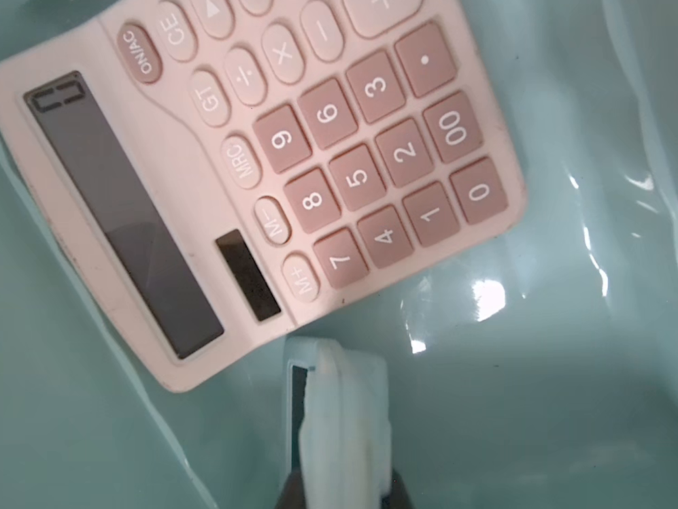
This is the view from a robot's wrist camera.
Of the statements the pink calculator at 257,127 is nearer or the blue calculator at 343,410 is nearer, regarding closeness to the lens, which one is an error?
A) the blue calculator is nearer B) the pink calculator is nearer
B
If this scene were split into depth-ordered layers for compositing, would the layer for the pink calculator at 257,127 sit below the layer for the blue calculator at 343,410?
A) yes B) no
A
